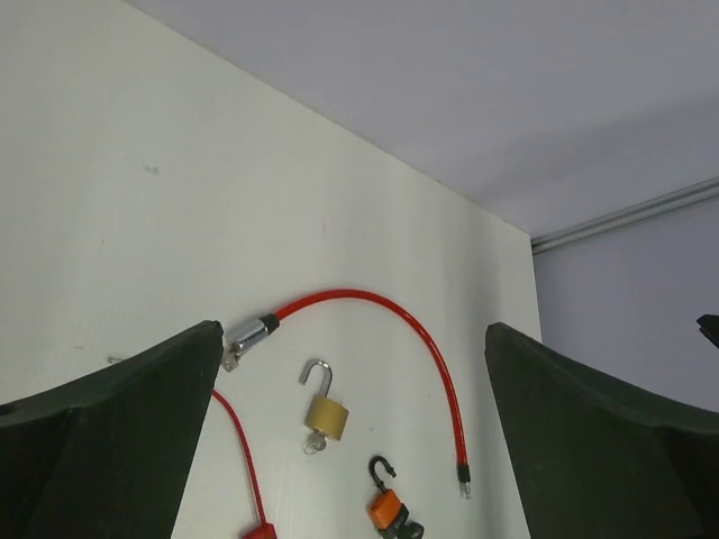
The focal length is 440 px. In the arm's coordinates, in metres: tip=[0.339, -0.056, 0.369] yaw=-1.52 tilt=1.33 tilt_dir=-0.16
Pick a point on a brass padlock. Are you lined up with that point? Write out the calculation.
Brass padlock: pixel (326, 418)
Where the gripper would land if it went straight down: (106, 402)
Error right in the image ≈ 0.239 m
Error up in the image ≈ -0.005 m
Image right, in the arm's axes = (cos(yaw), sin(yaw)) = (cos(-1.52), sin(-1.52)) = (0.051, -0.999)
Image up, in the arm's axes = (-sin(yaw), cos(yaw)) = (0.999, 0.051)
Move = error right × image right + error up × image up = 0.239 × (0.051, -0.999) + (-0.005) × (0.999, 0.051) = (0.007, -0.239) m
Target = tip + move = (0.339, -0.056) + (0.007, -0.239) = (0.346, -0.295) m
Distance to move = √(0.007² + (-0.239)²) = 0.239 m
Lined up (within 0.02 m)? 0.239 ≥ 0.02, so no
